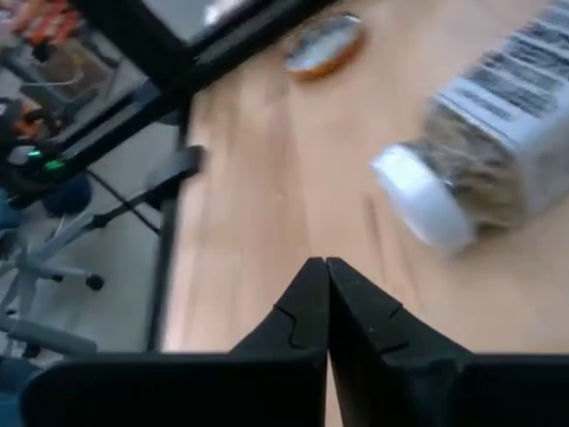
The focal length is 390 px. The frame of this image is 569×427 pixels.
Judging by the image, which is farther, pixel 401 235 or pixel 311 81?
pixel 311 81

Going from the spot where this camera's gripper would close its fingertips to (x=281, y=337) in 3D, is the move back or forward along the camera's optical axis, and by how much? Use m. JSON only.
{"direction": "back", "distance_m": 0.046}

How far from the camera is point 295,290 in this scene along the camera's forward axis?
8.3 centimetres

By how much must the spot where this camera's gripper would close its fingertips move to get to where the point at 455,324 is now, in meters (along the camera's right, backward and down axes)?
(0.048, -0.026, 0.021)

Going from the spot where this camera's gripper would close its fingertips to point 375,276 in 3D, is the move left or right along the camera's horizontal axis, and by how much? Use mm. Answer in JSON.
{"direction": "right", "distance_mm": 26}

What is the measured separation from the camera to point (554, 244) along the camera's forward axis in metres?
0.131

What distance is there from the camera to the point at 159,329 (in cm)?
22.1

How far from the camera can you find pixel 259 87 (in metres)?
0.301

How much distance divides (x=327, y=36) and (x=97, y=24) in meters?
0.184

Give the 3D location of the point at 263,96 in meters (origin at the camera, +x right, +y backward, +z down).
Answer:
(-0.016, -0.290, -0.088)

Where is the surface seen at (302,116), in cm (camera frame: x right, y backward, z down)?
(1.2, -24.9, -6.2)

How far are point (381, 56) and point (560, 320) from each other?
7.02 inches

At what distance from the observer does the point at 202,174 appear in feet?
0.924

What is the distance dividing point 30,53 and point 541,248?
3.795m

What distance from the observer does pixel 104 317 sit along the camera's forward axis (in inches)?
61.99

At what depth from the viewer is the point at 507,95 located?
0.397 feet

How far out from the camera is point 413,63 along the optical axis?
0.218 meters

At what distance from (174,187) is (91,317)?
158.7 cm

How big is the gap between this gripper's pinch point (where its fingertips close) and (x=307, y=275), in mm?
20

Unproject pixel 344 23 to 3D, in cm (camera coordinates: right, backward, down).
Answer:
(4.2, -26.9, -13.4)

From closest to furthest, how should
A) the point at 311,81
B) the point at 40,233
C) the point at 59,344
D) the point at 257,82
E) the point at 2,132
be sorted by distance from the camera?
1. the point at 311,81
2. the point at 257,82
3. the point at 2,132
4. the point at 59,344
5. the point at 40,233

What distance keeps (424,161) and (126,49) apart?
29.1 centimetres

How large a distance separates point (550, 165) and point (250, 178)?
0.164 metres

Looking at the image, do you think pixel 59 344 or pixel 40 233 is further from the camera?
pixel 40 233

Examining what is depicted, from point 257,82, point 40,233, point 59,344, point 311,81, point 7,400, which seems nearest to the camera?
point 311,81

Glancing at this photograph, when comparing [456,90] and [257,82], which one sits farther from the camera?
[257,82]

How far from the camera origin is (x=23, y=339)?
680mm
